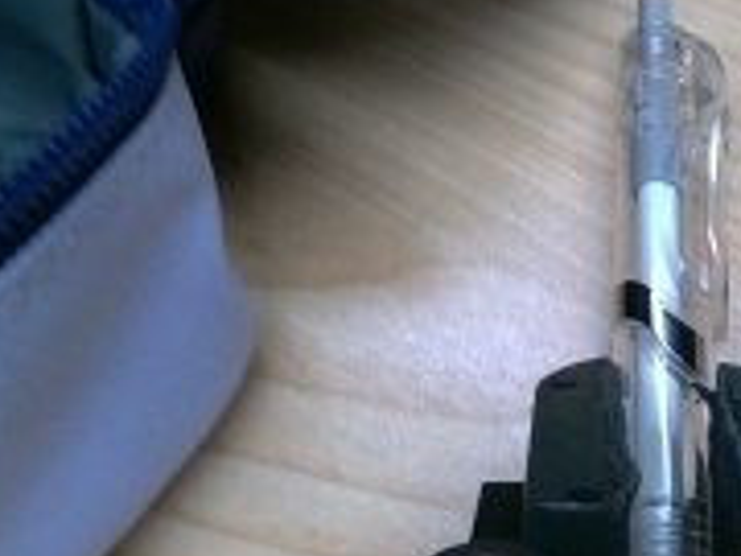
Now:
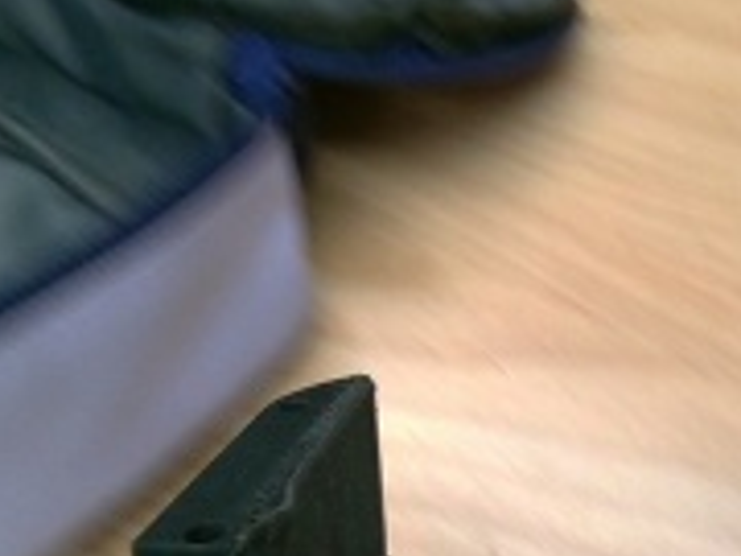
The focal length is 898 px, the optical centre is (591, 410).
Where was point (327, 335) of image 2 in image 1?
[272, 374]
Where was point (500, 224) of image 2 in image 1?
[518, 181]
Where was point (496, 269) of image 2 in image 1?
[514, 256]
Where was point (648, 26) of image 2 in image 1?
out of view
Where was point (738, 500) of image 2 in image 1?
out of view
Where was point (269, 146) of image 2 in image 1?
[144, 100]
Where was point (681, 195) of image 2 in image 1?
out of view
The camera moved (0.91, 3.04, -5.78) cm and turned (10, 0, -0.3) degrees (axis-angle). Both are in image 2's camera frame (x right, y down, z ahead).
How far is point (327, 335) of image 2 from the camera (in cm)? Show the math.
In image 1: (272, 374)
Lens distortion: small
Corrected for the turn = (272, 374) rotated by (-10, 0, 0.3) degrees = (269, 530)
Parallax in y = 530 - 335 = 195 px
Pixels from centre = 530 - 410 = 120 px
Depth = (focal length × move down - pixels from centre × move ahead) / parallax = (898 × 3.04 - 120 × (-5.78)) / 195 = (2729.92 - (-693.6)) / 195 = 3423.52 / 195 = 17.6 cm
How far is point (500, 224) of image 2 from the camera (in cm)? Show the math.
In image 1: (518, 181)
Lens distortion: small
Corrected for the turn = (518, 181) rotated by (-10, 0, 0.3) degrees = (521, 342)
Parallax in y = 342 - 224 = 118 px
Pixels from centre = 342 - 410 = -68 px
Depth = (focal length × move down - pixels from centre × move ahead) / parallax = (898 × 3.04 - (-68) × (-5.78)) / 118 = (2729.92 - 393.04) / 118 = 2336.88 / 118 = 19.8 cm
